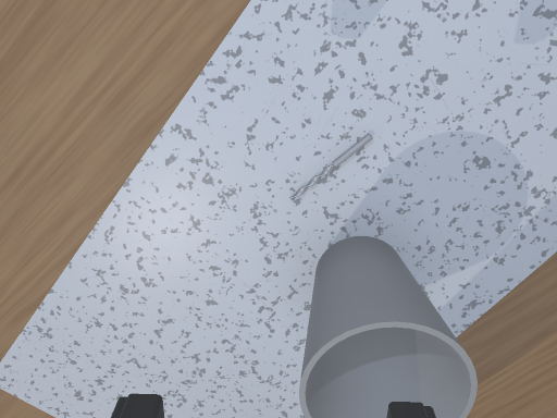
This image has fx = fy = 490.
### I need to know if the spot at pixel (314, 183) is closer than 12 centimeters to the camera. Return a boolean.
False

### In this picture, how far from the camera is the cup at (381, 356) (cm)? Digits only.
30.2

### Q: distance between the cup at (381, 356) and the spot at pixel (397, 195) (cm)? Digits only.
9.9

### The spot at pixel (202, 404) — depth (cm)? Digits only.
38.2

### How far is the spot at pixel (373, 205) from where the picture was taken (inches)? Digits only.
12.2

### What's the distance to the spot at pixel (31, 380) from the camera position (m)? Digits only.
0.376

